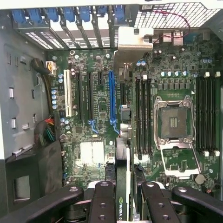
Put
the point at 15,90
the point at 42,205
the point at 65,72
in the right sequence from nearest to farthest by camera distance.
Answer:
the point at 42,205, the point at 15,90, the point at 65,72

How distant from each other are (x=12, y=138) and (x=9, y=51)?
0.354 ft

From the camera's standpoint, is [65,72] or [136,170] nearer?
[136,170]

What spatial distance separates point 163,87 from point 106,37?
139mm

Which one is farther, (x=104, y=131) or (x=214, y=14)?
(x=104, y=131)

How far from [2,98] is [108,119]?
185 mm

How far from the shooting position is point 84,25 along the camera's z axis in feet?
0.79

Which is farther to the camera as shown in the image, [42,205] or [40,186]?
[40,186]

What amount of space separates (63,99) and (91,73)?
73 millimetres

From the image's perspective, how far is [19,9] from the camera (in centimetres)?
21.6

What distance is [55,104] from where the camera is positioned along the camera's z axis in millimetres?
347

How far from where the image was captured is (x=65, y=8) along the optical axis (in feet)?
0.71

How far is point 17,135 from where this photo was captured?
0.786 ft

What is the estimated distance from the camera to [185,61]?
34.1 centimetres

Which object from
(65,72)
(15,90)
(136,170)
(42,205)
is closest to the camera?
(42,205)

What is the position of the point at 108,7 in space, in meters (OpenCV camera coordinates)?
(-0.004, -0.127, 0.223)

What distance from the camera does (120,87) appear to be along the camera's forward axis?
344 millimetres

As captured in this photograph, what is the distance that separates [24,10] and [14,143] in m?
0.17

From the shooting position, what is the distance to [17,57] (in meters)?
0.25

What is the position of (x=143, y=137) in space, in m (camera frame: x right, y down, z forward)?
(0.061, 0.049, 0.349)

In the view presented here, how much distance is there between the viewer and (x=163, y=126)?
348mm

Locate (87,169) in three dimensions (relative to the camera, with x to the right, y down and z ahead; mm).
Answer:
(-46, 114, 357)
